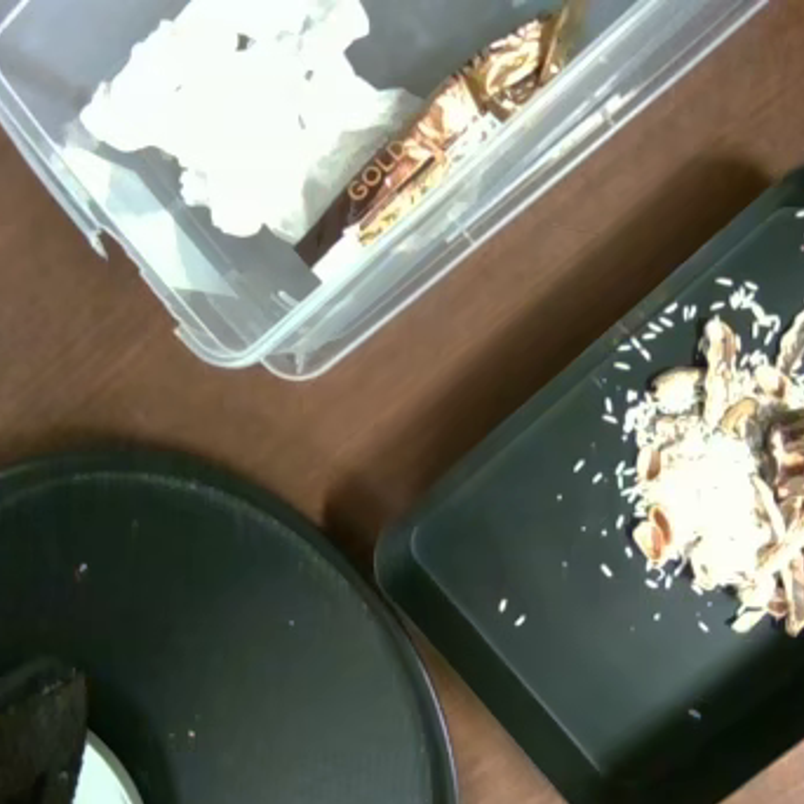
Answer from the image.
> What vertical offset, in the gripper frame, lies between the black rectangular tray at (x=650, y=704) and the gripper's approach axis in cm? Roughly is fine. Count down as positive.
+21
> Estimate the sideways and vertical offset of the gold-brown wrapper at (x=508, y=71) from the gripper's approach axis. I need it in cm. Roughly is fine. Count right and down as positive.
(+3, -7)
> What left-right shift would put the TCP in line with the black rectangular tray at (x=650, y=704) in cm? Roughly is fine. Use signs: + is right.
+10
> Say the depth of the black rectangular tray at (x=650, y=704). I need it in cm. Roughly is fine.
37
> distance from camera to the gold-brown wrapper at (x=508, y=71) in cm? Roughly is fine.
34
